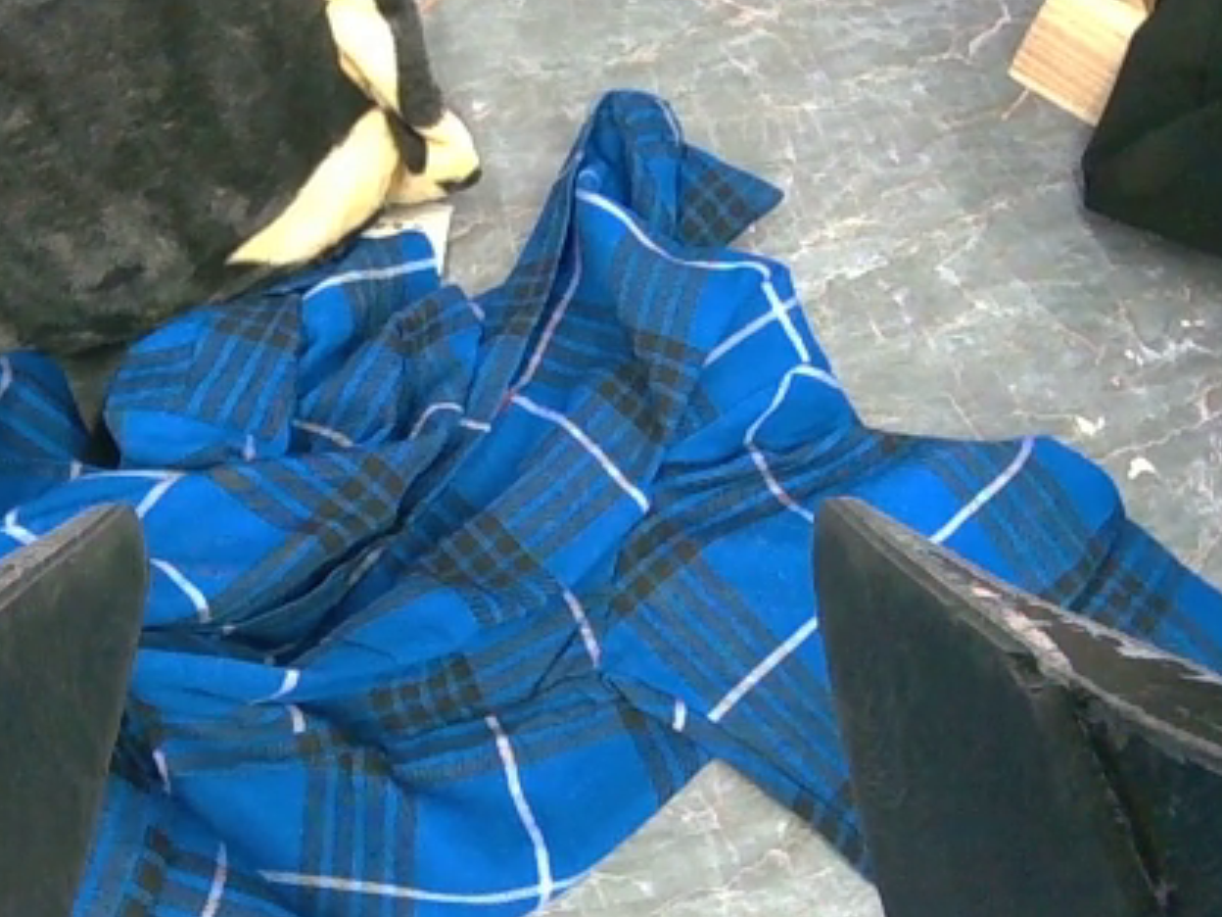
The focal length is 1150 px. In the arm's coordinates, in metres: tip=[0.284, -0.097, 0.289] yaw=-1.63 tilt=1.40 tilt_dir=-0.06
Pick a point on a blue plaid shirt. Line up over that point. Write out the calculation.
Blue plaid shirt: pixel (483, 545)
Where the gripper would land: (473, 831)
Offset right in the picture ≈ 0.004 m
Offset up in the picture ≈ 0.091 m
Picture right, in the arm's axes = (cos(yaw), sin(yaw)) = (cos(-1.63), sin(-1.63)) = (-0.059, -0.998)
Picture up, in the arm's axes = (-sin(yaw), cos(yaw)) = (0.998, -0.059)
Move = offset right · picture right + offset up · picture up = 0.004 · (-0.059, -0.998) + 0.091 · (0.998, -0.059) = (0.091, -0.009) m
Target = tip + move = (0.284, -0.097) + (0.091, -0.009) = (0.375, -0.106) m
Length of the move = √(0.091² + (-0.009)²) = 0.091 m
Already lined up (within 0.02 m)? 0.091 ≥ 0.02, so no
